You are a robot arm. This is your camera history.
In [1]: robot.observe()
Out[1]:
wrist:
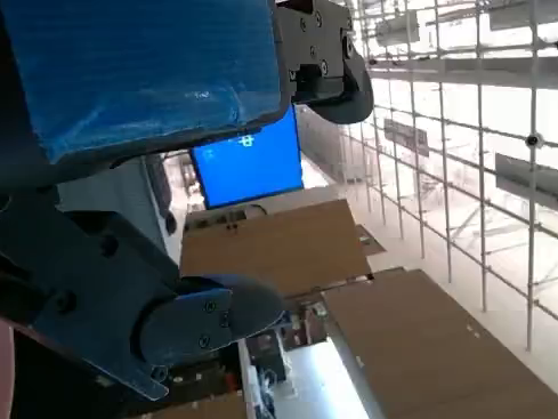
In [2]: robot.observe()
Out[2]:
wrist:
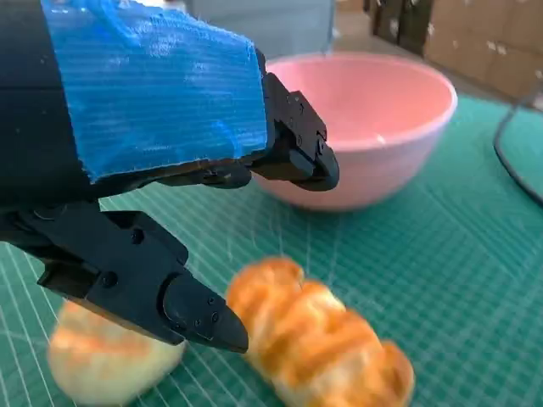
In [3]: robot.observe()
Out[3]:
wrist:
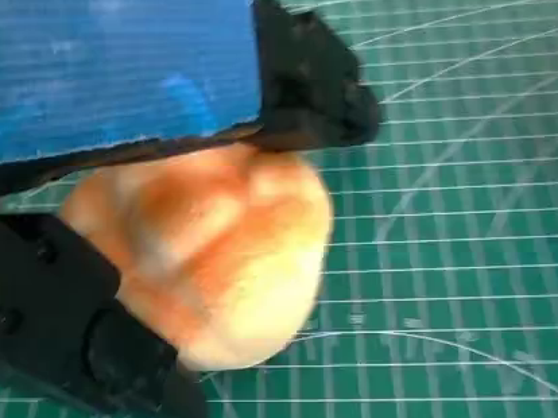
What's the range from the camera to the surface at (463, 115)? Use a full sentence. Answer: Along the camera's viewing axis, the surface at (463, 115) is 0.6 ft out.
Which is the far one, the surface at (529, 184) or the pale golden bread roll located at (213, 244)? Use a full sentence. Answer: Looking at the surface at (529, 184) and the pale golden bread roll located at (213, 244), the one further back is the surface at (529, 184).
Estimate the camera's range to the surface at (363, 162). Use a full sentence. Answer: From where the picture was taken, the surface at (363, 162) is about 0.6 ft away.
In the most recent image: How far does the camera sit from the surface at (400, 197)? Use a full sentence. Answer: The surface at (400, 197) lies at roughly 0.6 ft from the camera.
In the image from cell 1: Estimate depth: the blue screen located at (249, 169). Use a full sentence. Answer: The image puts the blue screen located at (249, 169) at a depth of 4.6 ft.
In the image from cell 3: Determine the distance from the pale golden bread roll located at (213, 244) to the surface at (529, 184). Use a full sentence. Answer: distance from the pale golden bread roll located at (213, 244) to the surface at (529, 184) is roughly 0.4 ft
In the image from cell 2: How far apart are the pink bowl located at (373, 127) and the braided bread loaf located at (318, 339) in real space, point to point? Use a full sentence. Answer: The braided bread loaf located at (318, 339) lies at a distance from the pink bowl located at (373, 127) of about 0.9 ft.
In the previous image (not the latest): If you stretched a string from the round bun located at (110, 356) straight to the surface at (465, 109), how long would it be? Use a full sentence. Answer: A straight line from the round bun located at (110, 356) to the surface at (465, 109) would be 1.6 ft long.
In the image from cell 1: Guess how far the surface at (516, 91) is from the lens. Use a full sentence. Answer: The depth of the surface at (516, 91) is 9.2 ft.
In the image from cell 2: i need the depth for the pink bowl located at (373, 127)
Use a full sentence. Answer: The distance between the lens and the pink bowl located at (373, 127) is 1.2 ft.
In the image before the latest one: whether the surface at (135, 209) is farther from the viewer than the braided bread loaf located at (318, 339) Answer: yes
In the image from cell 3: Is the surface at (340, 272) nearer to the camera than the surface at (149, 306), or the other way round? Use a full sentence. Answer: Between the surface at (149, 306) and the surface at (340, 272), the one closer to the camera is the surface at (149, 306).
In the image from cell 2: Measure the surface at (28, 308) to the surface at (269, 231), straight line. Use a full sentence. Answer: The surface at (28, 308) and the surface at (269, 231) sit about 0.6 ft from each other.
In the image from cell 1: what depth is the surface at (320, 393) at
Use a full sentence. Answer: From where the picture was taken, the surface at (320, 393) is about 9.8 ft away.
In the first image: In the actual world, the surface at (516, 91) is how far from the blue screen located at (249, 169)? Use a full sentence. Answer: The straight-line distance between the surface at (516, 91) and the blue screen located at (249, 169) is 7.4 ft.
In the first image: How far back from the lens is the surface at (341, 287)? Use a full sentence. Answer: The surface at (341, 287) lies at roughly 11.4 ft from the camera.
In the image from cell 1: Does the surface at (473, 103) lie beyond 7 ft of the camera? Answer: yes
